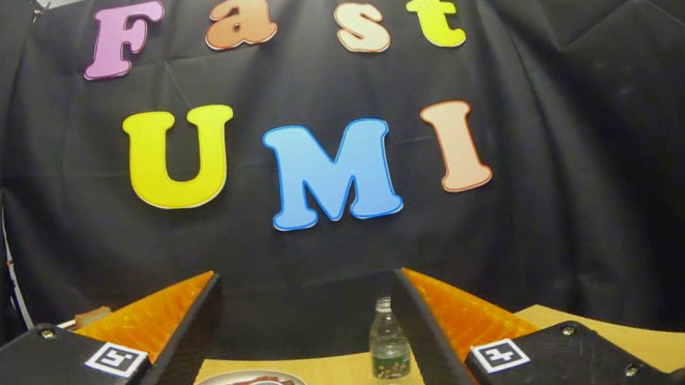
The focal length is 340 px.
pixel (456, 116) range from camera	93.0 cm
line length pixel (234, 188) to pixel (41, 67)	82.0 cm
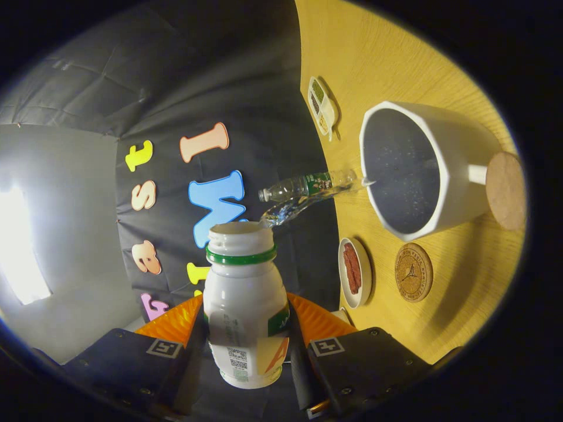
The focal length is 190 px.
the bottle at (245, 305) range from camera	8.7 cm
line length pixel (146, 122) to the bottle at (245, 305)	120.8 cm
